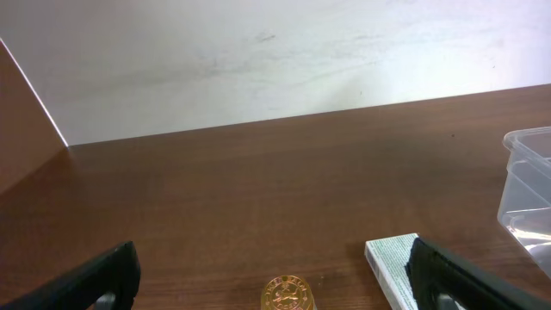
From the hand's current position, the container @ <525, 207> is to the right.
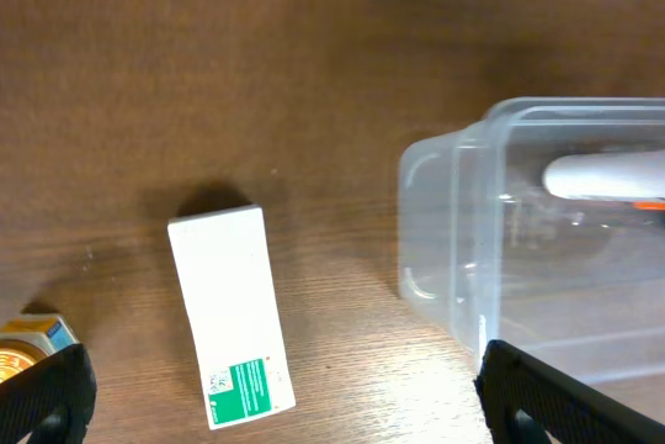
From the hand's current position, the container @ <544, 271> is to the right.
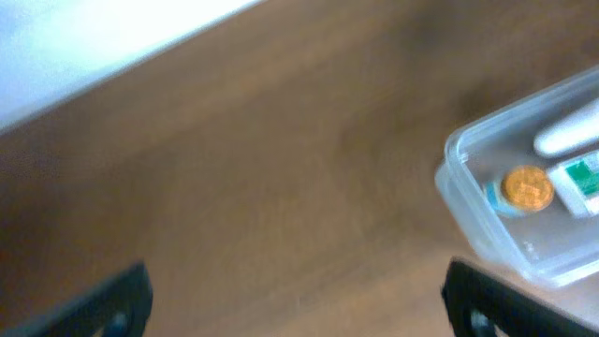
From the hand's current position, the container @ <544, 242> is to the right.
